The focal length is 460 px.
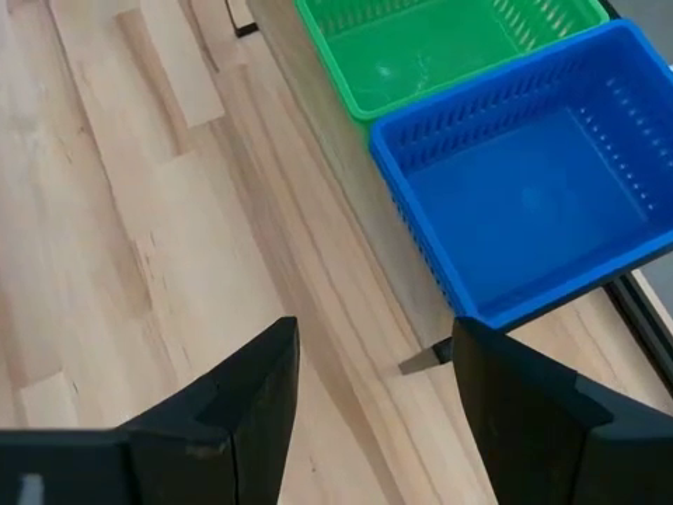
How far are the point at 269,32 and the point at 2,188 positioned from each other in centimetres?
33.4

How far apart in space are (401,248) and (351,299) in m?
0.151

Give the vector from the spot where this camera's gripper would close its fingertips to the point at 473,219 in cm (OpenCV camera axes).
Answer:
(7.0, -3.9, 15.9)

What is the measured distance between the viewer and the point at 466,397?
97 mm

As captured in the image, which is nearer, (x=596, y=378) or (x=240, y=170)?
(x=596, y=378)

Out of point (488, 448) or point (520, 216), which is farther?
point (520, 216)

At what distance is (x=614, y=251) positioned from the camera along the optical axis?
23.9 cm

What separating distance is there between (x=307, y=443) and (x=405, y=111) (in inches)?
11.44

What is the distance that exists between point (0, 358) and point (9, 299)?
0.055 meters

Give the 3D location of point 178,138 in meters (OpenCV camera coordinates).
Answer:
(-0.164, -0.119, 0.475)

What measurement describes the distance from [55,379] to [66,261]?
11.0 centimetres

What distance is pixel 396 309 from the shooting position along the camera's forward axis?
42.0 cm

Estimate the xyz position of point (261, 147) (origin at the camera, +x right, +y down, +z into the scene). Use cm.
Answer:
(-7.7, -10.7, 47.0)

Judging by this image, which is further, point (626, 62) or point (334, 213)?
point (334, 213)

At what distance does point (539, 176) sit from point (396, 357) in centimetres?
20.5

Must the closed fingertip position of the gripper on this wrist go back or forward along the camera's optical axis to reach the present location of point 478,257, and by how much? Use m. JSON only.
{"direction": "forward", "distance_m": 0.154}

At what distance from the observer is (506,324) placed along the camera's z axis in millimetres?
204

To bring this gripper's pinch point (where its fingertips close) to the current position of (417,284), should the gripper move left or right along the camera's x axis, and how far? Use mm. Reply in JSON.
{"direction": "right", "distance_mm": 38}

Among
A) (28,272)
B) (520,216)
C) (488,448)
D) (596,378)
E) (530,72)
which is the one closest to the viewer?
(488,448)

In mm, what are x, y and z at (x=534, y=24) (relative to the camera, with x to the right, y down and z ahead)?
(131, -150, 299)

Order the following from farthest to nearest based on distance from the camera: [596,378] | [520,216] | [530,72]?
[596,378] > [520,216] > [530,72]

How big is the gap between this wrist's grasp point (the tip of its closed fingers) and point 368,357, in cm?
30.9

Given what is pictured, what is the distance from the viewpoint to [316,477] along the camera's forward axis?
1.250 feet

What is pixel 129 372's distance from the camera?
1.341 feet

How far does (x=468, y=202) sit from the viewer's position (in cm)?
27.1

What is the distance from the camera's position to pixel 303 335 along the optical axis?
16.34 inches

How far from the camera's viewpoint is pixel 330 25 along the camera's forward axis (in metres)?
0.315
